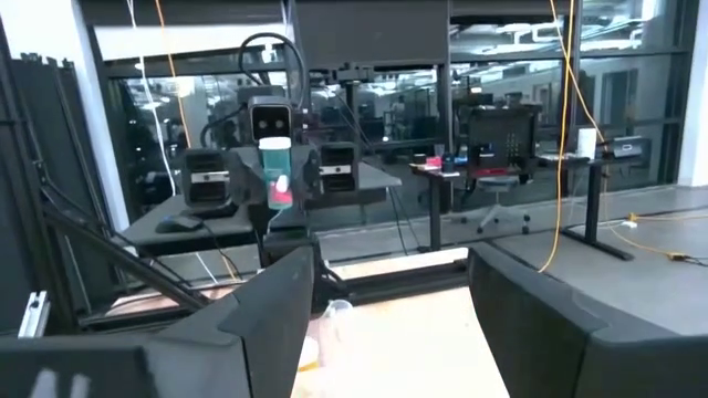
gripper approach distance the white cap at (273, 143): 261mm
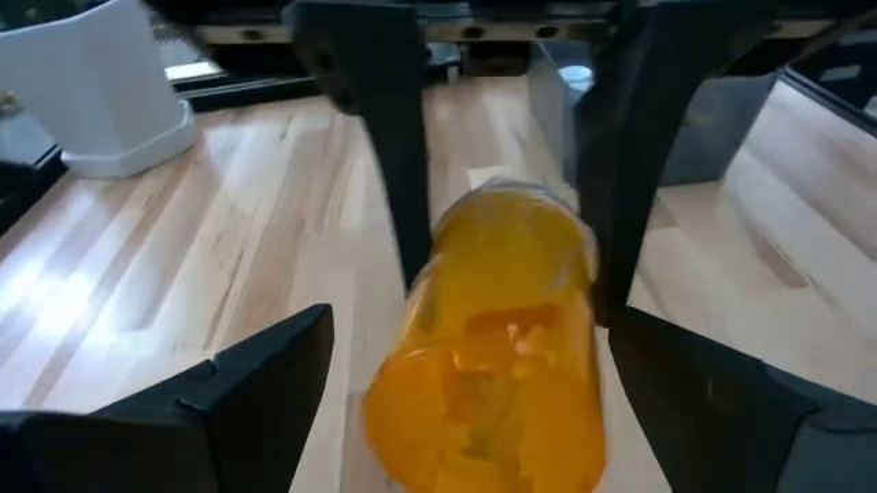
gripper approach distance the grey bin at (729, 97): 201mm
